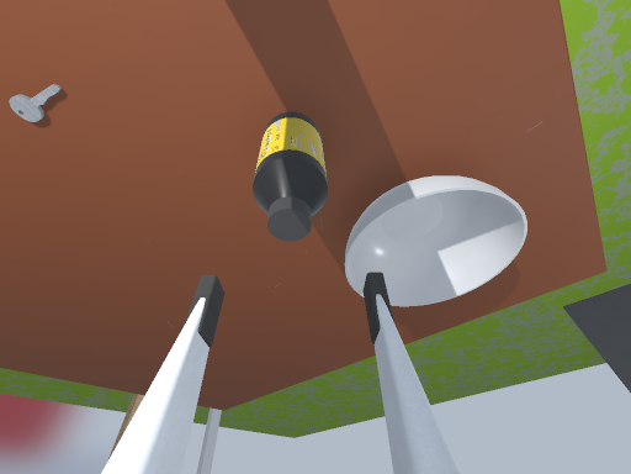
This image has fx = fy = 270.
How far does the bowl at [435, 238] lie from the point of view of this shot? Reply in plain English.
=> The z-distance from the camera to the bowl is 37.4 centimeters.
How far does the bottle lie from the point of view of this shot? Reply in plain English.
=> The z-distance from the camera to the bottle is 18.8 centimeters.
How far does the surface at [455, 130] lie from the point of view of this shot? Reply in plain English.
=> The z-distance from the camera to the surface at [455, 130] is 27.5 centimeters.
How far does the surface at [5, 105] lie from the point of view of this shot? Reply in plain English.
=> The z-distance from the camera to the surface at [5, 105] is 24.0 centimeters.
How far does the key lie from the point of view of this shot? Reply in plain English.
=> The z-distance from the camera to the key is 23.7 centimeters.
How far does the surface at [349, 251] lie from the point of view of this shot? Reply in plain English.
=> The z-distance from the camera to the surface at [349, 251] is 28.5 centimeters.
